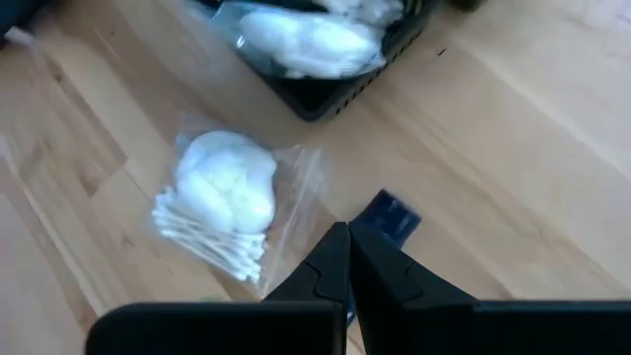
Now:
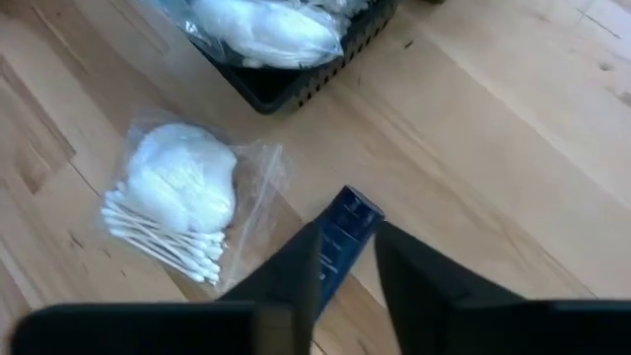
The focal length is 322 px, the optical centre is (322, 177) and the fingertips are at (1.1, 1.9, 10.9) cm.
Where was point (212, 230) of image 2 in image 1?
[254, 231]
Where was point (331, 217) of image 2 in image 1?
[368, 220]
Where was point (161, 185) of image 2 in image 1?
[207, 189]
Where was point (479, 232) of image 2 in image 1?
[515, 235]
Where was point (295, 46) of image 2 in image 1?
[337, 58]
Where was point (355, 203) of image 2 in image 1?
[392, 206]
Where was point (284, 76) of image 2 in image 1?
[326, 86]
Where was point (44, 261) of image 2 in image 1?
[100, 260]
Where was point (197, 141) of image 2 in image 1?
[240, 147]
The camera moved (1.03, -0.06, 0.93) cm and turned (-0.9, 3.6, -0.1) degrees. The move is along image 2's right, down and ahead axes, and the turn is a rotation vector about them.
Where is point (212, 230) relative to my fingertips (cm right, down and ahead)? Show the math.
Same point in image 1: (254, 231)
Lens distortion: small
Without the rotation = (254, 231) rotated by (0.9, -3.6, 0.1) degrees = (233, 226)
Shift in x = 233 - 212 = 21 px
Pixels from centre = 233 - 322 = -89 px
Depth = (focal length * move right - pixels from centre * move ahead) / shift = (322 * 1.03 - (-89) * 0.93) / 21 = (331.66 - (-82.77)) / 21 = 414.43 / 21 = 19.7 cm
Right of the camera = (x - centre x) * depth / focal length = (212 - 322) * 19.7 / 322 = -6.7 cm
Down from the camera = (y - centre y) * depth / focal length = (230 - 177) * 19.7 / 322 = 3.2 cm
From the fingertips = (right, down, depth) - fingertips = (-6.7, 3.2, 19.7) - (1.1, 1.9, 10.9) = (-7.8, 1.3, 8.8) cm
Would closing now pinch that exact spot? no
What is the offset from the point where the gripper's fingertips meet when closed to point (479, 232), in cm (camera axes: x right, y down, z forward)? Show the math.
Same point in image 1: (515, 235)
Lens distortion: small
Without the rotation = (515, 235) rotated by (0.9, -3.6, 0.1) degrees = (488, 228)
Shift in x = 488 - 479 = 9 px, too small to triangulate
Depth ≈ 18.0 cm
Right of the camera = (x - centre x) * depth / focal length = (479 - 322) * 18.0 / 322 = 8.8 cm
Down from the camera = (y - centre y) * depth / focal length = (232 - 177) * 18.0 / 322 = 3.1 cm
From the fingertips = (right, down, depth) - fingertips = (8.8, 3.1, 18.0) - (1.1, 1.9, 10.9) = (7.7, 1.2, 7.1) cm
Would closing now pinch that exact spot? no
